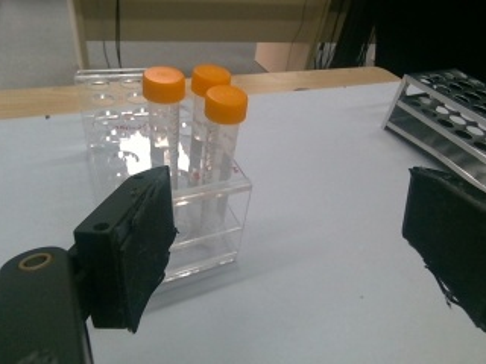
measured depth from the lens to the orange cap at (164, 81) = 160 millimetres
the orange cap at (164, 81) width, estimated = 20 millimetres
